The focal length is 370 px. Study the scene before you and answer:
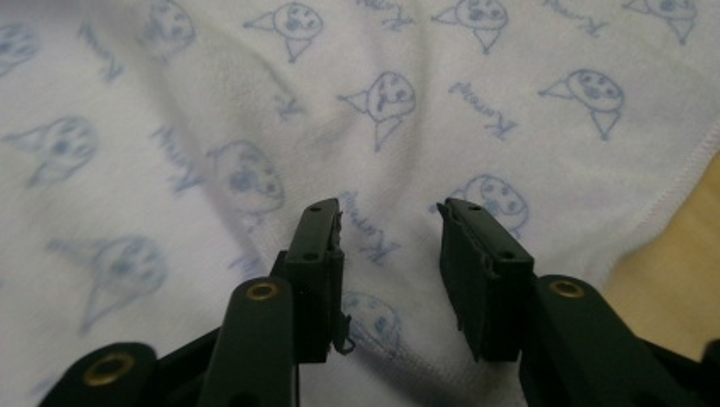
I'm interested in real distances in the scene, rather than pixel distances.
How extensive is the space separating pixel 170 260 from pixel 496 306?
0.09 m

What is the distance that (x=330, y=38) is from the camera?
0.553ft

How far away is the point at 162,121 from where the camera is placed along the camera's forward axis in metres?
0.14

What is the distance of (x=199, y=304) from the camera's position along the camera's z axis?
0.10 metres

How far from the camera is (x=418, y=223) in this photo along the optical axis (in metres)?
0.13

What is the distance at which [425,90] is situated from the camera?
0.16m

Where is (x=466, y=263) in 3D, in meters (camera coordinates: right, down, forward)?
(0.025, 0.014, 0.085)

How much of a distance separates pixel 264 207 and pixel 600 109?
146 millimetres

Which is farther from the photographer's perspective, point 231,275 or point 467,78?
point 467,78

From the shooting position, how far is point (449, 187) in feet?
0.45

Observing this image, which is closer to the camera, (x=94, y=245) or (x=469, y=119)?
(x=94, y=245)

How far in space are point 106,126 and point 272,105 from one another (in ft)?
0.21

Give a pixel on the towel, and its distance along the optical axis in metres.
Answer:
[255, 102], 0.146 metres

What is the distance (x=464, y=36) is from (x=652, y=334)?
140 millimetres

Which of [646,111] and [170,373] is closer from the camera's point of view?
[170,373]

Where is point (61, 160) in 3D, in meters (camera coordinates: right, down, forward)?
(-0.103, -0.015, 0.127)

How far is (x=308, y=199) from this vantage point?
0.13 m

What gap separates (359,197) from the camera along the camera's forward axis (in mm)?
128
